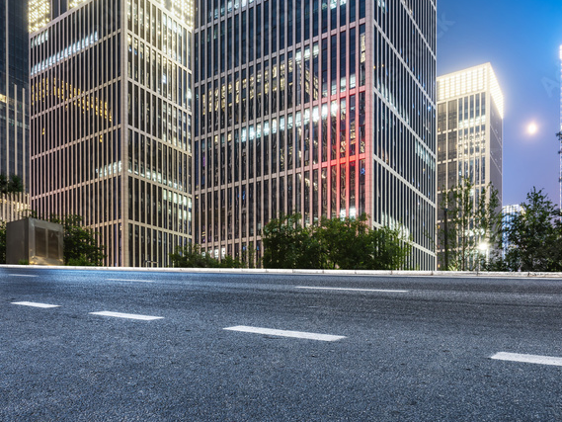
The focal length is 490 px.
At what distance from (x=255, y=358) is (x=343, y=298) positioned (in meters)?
3.59

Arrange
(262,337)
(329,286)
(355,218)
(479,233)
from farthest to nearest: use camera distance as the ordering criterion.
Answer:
(355,218) > (479,233) > (329,286) > (262,337)

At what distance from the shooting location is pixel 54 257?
3294 centimetres

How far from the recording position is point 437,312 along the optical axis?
5.12 meters

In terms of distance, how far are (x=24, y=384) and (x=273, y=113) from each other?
241 feet

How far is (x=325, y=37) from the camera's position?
2785 inches

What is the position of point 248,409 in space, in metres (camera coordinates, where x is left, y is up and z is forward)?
(0.14, -0.89, 2.24)

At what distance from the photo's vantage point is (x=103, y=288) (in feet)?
28.6

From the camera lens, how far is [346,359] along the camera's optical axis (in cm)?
311

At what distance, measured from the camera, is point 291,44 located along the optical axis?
74.0 meters

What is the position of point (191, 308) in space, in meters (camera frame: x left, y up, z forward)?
(1.01, -1.13, 5.81)

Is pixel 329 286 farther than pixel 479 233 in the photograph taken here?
No

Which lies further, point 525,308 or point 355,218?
point 355,218

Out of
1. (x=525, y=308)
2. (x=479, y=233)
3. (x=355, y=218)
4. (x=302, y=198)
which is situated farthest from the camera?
(x=302, y=198)

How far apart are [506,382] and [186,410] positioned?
1.60 metres

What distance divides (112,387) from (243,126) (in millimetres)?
76405

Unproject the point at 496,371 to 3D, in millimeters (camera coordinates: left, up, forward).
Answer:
(-1228, -909, 2690)

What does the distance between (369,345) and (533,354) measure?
1.10m

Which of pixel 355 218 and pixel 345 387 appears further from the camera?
pixel 355 218

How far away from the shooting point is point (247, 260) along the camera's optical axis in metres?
67.7

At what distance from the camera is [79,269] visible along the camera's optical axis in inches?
734

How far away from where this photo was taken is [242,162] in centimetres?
7689

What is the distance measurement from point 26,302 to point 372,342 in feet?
16.0
